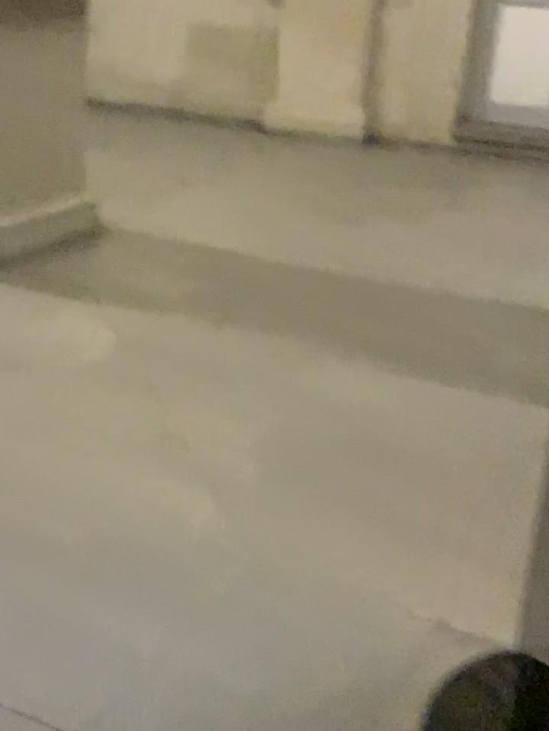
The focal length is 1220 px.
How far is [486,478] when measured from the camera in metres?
3.82

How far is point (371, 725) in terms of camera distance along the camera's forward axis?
259cm

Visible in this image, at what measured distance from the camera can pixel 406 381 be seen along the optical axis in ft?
15.1

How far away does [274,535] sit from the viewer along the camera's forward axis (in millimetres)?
3360

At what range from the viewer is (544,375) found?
4.75 metres

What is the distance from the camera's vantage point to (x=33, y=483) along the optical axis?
139 inches

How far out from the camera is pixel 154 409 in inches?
163

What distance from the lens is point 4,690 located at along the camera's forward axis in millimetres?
2568

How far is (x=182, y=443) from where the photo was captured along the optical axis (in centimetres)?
390
